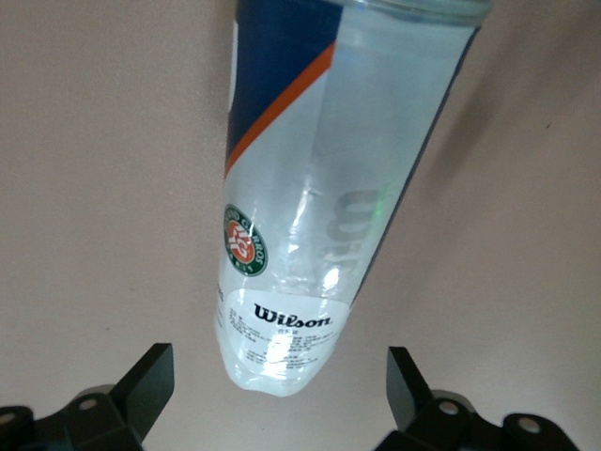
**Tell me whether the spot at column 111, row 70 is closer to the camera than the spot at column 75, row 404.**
No

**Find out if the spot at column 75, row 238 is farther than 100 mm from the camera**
Yes

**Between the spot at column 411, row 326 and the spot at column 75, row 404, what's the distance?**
223 mm

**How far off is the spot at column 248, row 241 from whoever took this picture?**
136 mm

